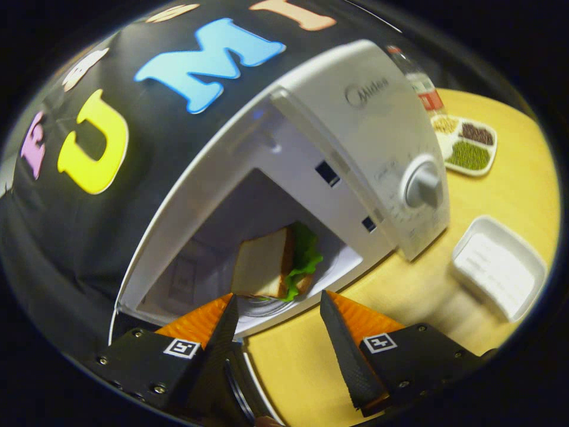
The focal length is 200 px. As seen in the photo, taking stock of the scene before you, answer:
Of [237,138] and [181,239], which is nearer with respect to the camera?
[237,138]

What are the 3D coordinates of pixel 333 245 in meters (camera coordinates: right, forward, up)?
(0.069, 0.258, -0.050)

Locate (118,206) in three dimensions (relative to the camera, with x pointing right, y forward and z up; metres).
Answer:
(-0.467, 0.382, 0.026)

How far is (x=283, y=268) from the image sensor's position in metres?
0.225

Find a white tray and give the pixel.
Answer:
(498, 273)

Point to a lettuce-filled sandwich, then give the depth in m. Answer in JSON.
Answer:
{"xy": [275, 261], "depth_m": 0.236}

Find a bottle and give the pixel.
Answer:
[424, 89]

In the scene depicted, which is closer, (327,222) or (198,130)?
(327,222)

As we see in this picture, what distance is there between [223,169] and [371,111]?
0.290 ft

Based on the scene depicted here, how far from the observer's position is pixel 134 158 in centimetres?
35.1

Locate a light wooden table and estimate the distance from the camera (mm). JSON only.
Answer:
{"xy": [427, 284], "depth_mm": 167}

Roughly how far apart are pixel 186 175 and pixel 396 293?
25.9 centimetres

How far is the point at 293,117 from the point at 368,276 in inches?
9.48

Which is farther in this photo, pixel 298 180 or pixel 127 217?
pixel 127 217

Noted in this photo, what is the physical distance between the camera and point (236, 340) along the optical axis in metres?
0.276

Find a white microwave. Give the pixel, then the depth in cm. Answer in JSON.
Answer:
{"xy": [367, 118], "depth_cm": 7.6}

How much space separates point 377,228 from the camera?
170 millimetres

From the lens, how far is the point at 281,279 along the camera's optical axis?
0.216m

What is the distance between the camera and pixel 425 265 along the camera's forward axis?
18.2 centimetres

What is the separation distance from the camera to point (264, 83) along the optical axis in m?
0.353

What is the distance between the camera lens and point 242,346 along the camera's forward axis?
273 mm

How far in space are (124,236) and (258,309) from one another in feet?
1.580
